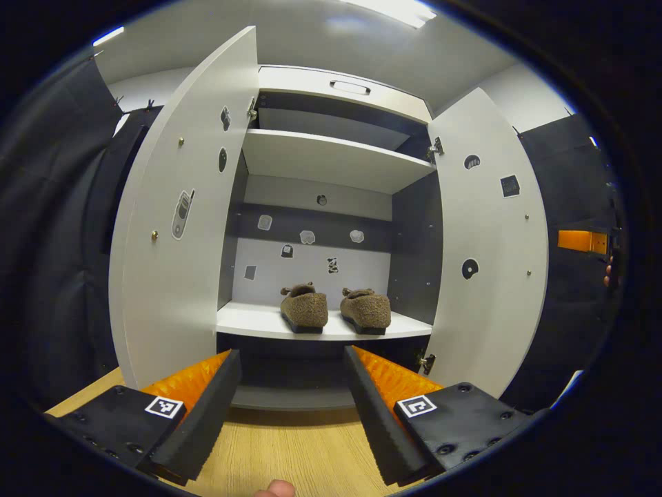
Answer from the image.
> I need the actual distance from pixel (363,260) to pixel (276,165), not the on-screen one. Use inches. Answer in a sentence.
The real-world distance between pixel (363,260) and pixel (276,165) is approximately 17.4 inches.
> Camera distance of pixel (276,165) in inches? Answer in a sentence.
Seen from the camera, pixel (276,165) lies at a depth of 23.3 inches.
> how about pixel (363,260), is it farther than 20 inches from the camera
Yes.
